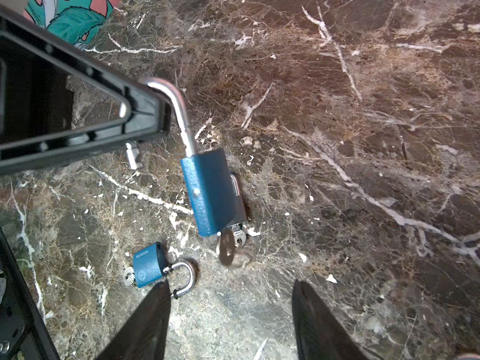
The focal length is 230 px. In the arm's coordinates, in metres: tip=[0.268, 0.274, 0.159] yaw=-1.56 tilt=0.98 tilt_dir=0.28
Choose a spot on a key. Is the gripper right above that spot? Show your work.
Key: pixel (228, 245)
Spot straight below the gripper: (283, 288)
Error right in the image ≈ -0.054 m
Error up in the image ≈ 0.038 m
Image right, in the arm's axes = (cos(yaw), sin(yaw)) = (cos(-1.56), sin(-1.56)) = (0.011, -1.000)
Image up, in the arm's axes = (-sin(yaw), cos(yaw)) = (1.000, 0.011)
Move = error right × image right + error up × image up = -0.054 × (0.011, -1.000) + 0.038 × (1.000, 0.011) = (0.037, 0.054) m
New position = tip + move = (0.268, 0.274) + (0.037, 0.054) = (0.305, 0.328) m
Length of the move = √(0.037² + 0.054²) = 0.065 m
Lined up (within 0.02 m)? 0.065 ≥ 0.02, so no
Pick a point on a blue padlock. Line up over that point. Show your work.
Blue padlock: pixel (149, 264)
Spot straight below the gripper: (283, 288)
Error right in the image ≈ -0.145 m
Error up in the image ≈ 0.022 m
Image right, in the arm's axes = (cos(yaw), sin(yaw)) = (cos(-1.56), sin(-1.56)) = (0.011, -1.000)
Image up, in the arm's axes = (-sin(yaw), cos(yaw)) = (1.000, 0.011)
Move = error right × image right + error up × image up = -0.145 × (0.011, -1.000) + 0.022 × (1.000, 0.011) = (0.020, 0.145) m
New position = tip + move = (0.268, 0.274) + (0.020, 0.145) = (0.288, 0.419) m
Length of the move = √(0.020² + 0.145²) = 0.146 m
Lined up before moving (within 0.02 m)? 0.146 ≥ 0.02, so no
